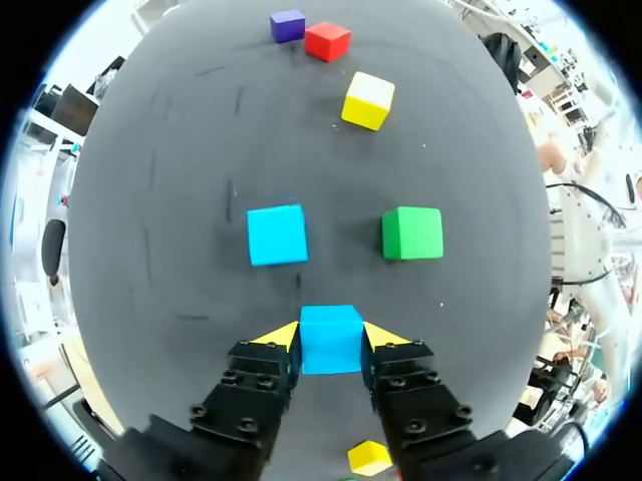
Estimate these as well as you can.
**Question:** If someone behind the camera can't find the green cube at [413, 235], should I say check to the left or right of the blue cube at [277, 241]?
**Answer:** Right

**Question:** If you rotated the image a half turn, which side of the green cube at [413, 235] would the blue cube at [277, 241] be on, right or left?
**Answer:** Right

